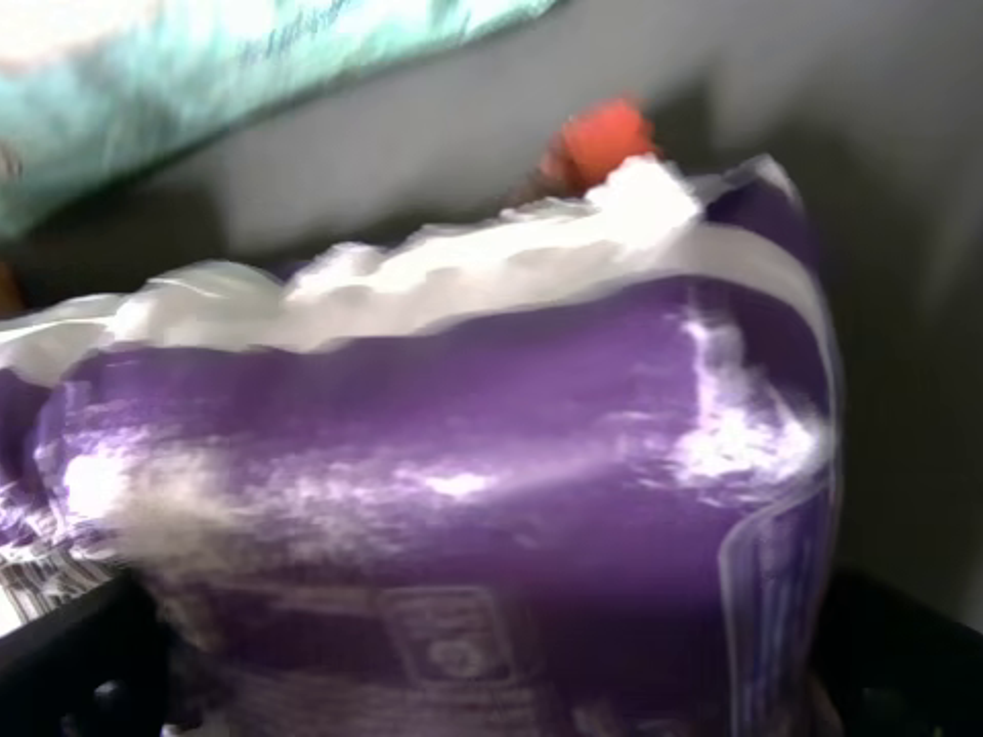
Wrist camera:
- Say whether the arm needs to shift left or right to align with the green wipes pack near column 29, row 95.
- Left.
- Suppose you drive the end effector forward by 0.066 metres. Would you still come up short of the green wipes pack near column 29, row 95? Answer yes or no.
- No.
